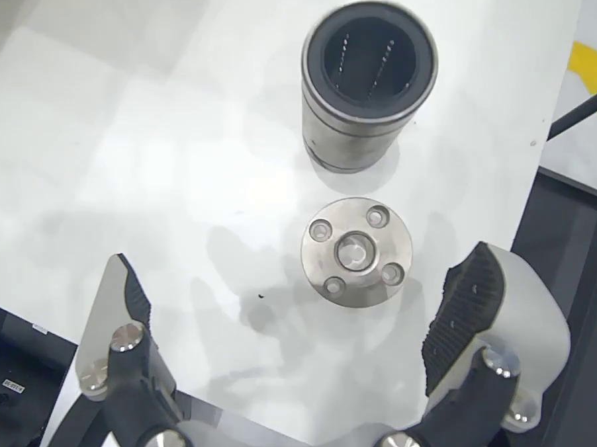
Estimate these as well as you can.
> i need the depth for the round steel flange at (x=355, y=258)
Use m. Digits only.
0.175
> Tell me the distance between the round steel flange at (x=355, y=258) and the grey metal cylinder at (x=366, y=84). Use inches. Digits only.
3.5
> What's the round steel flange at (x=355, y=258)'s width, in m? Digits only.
0.060
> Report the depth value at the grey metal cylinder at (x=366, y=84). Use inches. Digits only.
5.9
